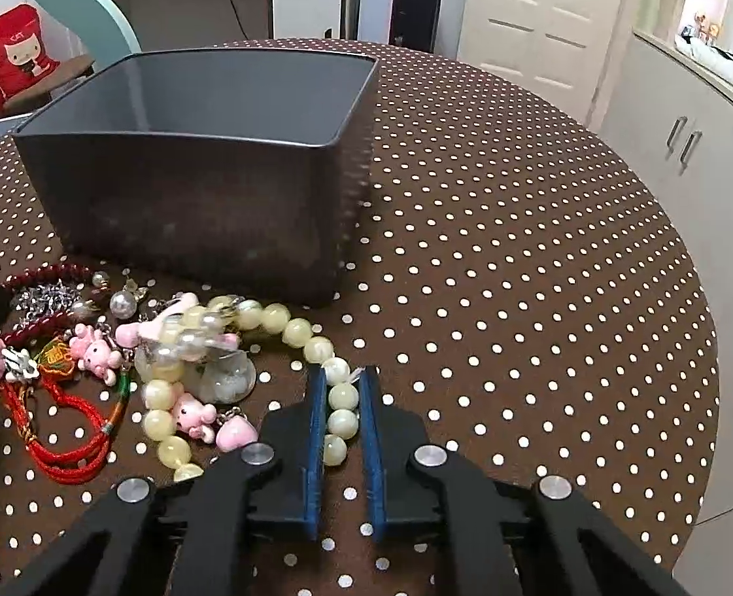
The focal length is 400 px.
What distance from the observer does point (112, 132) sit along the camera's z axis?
0.352ft

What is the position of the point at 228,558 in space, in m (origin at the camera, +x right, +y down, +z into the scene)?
(-0.020, 0.041, 0.050)

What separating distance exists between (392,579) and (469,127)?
10.89 inches

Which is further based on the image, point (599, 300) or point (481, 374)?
point (599, 300)

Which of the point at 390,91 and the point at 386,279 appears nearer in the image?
the point at 386,279

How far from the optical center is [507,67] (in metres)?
1.801

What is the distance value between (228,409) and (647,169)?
1.177 meters

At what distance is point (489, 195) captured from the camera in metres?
0.215

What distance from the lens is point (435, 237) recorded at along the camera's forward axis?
0.187 m

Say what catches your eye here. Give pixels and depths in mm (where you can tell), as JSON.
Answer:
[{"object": "grey box", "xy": [196, 205], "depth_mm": 128}, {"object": "pale yellow bead bracelet", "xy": [297, 333]}]

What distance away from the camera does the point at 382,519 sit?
6.6 cm

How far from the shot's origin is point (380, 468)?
7.9 cm

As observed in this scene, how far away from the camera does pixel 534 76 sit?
181.3 cm

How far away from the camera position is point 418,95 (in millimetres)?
300

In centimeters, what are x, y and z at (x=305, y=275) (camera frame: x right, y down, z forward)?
(-2.2, -0.8, 14.6)

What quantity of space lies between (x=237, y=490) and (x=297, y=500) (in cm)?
1.1

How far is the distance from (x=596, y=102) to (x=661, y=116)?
1.371 m

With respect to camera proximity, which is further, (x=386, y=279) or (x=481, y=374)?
(x=386, y=279)
